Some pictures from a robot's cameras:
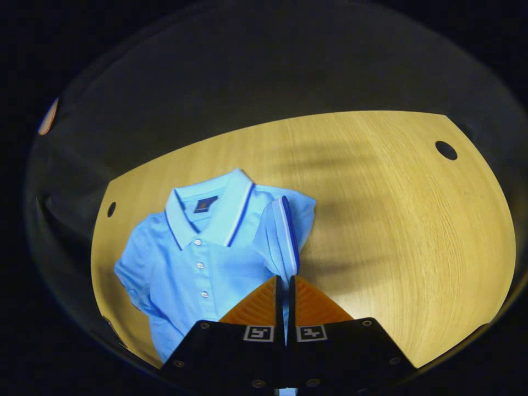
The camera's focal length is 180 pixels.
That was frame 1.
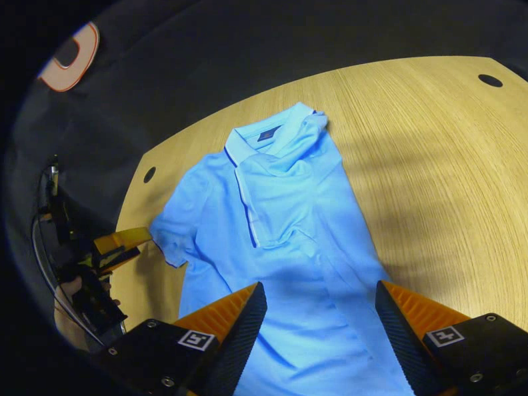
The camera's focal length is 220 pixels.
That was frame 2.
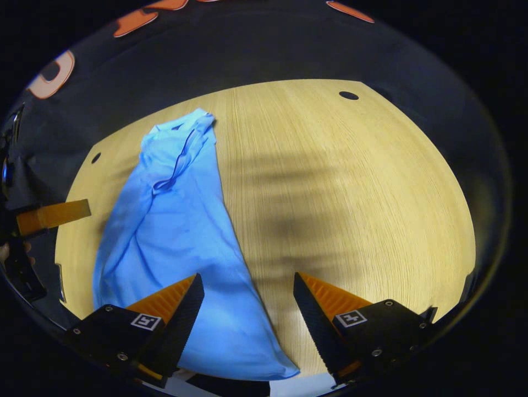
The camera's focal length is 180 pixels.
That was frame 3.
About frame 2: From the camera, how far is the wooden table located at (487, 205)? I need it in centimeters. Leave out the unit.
13.0
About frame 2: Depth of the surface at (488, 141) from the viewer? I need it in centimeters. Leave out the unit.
15.1
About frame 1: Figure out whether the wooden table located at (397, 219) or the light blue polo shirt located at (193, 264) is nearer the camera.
wooden table
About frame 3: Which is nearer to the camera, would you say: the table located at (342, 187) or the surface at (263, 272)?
surface at (263, 272)
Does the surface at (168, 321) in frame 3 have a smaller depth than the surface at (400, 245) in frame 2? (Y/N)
Y
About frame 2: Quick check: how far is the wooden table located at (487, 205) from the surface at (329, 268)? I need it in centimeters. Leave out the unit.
19.3
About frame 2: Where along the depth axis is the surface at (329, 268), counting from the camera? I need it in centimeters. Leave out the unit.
19.1
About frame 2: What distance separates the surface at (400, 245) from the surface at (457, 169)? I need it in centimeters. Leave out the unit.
12.8
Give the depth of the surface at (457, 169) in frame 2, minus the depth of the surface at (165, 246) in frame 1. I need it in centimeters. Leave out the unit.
-8.5
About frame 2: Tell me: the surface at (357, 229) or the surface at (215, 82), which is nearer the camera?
surface at (357, 229)
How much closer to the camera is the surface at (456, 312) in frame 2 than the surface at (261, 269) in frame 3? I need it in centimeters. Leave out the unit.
12.9
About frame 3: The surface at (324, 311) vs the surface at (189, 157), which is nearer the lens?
surface at (324, 311)
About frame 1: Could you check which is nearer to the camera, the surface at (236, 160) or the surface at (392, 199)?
surface at (392, 199)
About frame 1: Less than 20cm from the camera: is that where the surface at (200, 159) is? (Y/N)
N
